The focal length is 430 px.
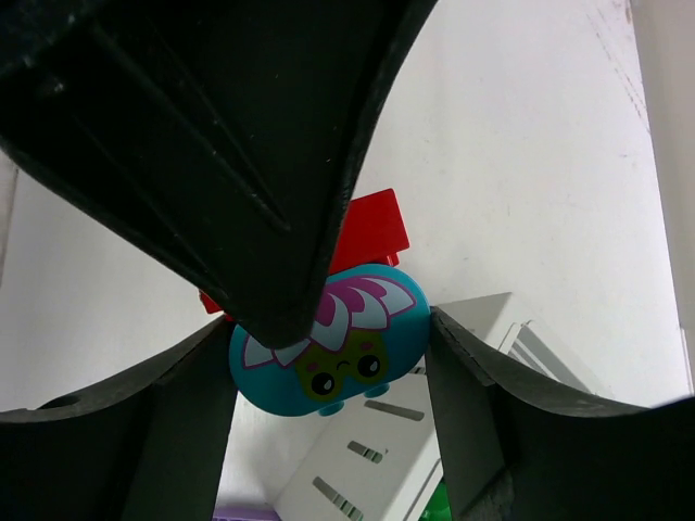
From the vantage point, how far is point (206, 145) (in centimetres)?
6.7

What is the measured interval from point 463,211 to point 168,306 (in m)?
0.28

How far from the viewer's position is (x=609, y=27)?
59.5 cm

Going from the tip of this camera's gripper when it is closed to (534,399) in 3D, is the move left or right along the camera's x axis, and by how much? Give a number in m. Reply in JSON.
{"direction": "right", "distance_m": 0.036}

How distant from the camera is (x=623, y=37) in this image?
1.985 feet

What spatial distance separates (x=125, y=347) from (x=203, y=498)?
0.720 ft

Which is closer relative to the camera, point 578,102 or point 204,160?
point 204,160

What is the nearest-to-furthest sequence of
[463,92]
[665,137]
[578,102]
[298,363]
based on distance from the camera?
[298,363], [463,92], [578,102], [665,137]

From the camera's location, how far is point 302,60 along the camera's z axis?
0.208ft

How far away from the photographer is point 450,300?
0.40m

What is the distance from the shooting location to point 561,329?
1.483 feet

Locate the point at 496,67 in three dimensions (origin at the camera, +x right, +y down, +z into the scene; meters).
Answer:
(0.168, -0.223, 0.486)

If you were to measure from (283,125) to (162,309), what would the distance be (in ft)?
0.88

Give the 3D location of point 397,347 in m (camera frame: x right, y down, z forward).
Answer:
(0.015, 0.026, 0.132)

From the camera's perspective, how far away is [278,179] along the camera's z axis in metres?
0.08

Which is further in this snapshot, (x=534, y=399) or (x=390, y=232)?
(x=390, y=232)

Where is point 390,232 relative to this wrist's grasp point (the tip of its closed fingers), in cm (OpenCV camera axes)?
(1.8, -2.9, -1.9)

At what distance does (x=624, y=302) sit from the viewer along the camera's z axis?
0.50m

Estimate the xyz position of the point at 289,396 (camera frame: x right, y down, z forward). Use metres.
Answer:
(-0.018, 0.040, 0.129)

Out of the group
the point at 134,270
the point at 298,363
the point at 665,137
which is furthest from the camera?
the point at 665,137

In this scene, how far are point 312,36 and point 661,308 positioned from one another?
0.62m

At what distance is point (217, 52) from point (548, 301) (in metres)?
0.46

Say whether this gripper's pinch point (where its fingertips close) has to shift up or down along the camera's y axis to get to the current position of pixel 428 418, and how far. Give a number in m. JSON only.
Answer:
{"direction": "down", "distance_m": 0.067}

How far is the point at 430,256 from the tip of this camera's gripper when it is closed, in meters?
0.27

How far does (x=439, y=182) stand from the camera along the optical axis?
0.42 meters

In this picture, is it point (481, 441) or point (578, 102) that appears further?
point (578, 102)

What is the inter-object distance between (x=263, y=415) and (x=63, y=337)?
144mm
